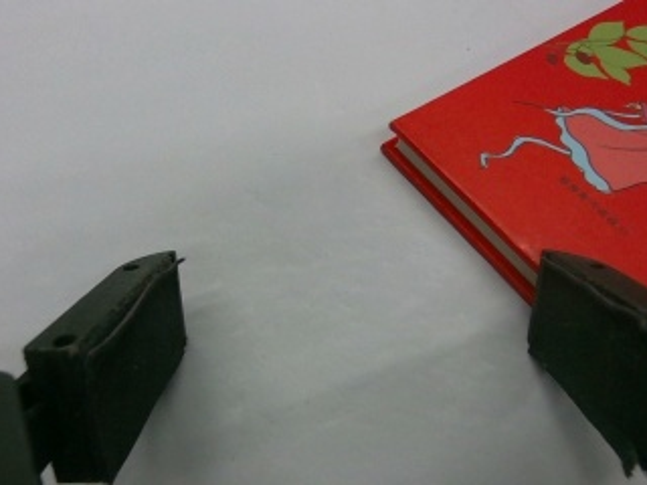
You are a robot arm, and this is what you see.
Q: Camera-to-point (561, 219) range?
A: about 4.1 in
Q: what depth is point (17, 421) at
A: about 2.1 in
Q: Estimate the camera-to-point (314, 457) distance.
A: about 3.5 in
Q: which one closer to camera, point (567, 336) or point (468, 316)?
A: point (567, 336)
